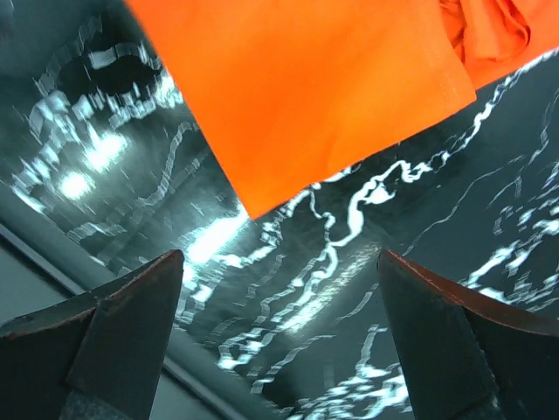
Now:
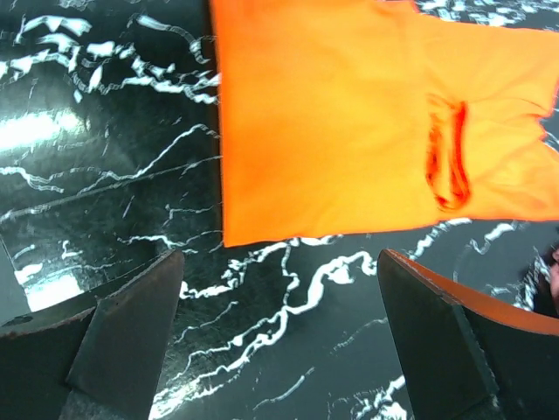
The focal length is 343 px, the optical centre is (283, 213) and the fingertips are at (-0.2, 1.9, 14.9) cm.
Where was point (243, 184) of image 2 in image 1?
[239, 161]
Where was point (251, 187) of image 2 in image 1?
[248, 160]
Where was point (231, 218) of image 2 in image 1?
[243, 196]
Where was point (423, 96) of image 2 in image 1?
out of view
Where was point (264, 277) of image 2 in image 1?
[300, 227]
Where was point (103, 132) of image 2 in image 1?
[119, 169]
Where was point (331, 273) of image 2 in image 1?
[366, 197]
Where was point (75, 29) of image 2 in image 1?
[60, 107]
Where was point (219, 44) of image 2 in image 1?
[151, 37]
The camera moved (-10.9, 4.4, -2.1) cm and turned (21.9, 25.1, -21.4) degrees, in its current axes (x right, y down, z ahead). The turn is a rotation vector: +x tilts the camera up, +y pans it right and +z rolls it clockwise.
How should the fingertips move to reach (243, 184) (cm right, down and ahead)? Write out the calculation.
Match in image 1: (239, 161)
Lens distortion: small
Corrected for the turn = (239, 161) rotated by (-21.9, -25.1, 21.4) degrees = (67, 248)
Parallax in x = 67 - 243 = -176 px
Pixels from centre = 67 - 283 = -216 px
Depth = (focal length · move right - pixels from centre · move ahead) / parallax = (343 · (-10.9) - (-216) · (-2.1)) / (-176) = (-3738.7 - 453.6) / (-176) = -4192.3 / (-176) = 23.8 cm
Right of the camera = (x - centre x) · depth / focal length = (243 - 283) · 23.8 / 343 = -2.8 cm
Down from the camera = (y - centre y) · depth / focal length = (184 - 213) · 23.8 / 343 = -2.0 cm
From the fingertips = (right, down, depth) - fingertips = (-2.8, -2.0, 23.8) - (-0.2, 1.9, 14.9) = (-2.6, -3.9, 8.9) cm
Between the fingers? no
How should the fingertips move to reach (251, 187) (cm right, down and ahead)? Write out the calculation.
Match in image 1: (248, 160)
Lens distortion: small
Corrected for the turn = (248, 160) rotated by (-21.9, -25.1, 21.4) degrees = (79, 251)
Parallax in x = 79 - 251 = -172 px
Pixels from centre = 79 - 283 = -204 px
Depth = (focal length · move right - pixels from centre · move ahead) / parallax = (343 · (-10.9) - (-204) · (-2.1)) / (-172) = (-3738.7 - 428.4) / (-172) = -4167.1 / (-172) = 24.2 cm
Right of the camera = (x - centre x) · depth / focal length = (251 - 283) · 24.2 / 343 = -2.3 cm
Down from the camera = (y - centre y) · depth / focal length = (187 - 213) · 24.2 / 343 = -1.8 cm
From the fingertips = (right, down, depth) - fingertips = (-2.3, -1.8, 24.2) - (-0.2, 1.9, 14.9) = (-2.1, -3.7, 9.3) cm
Between the fingers? no
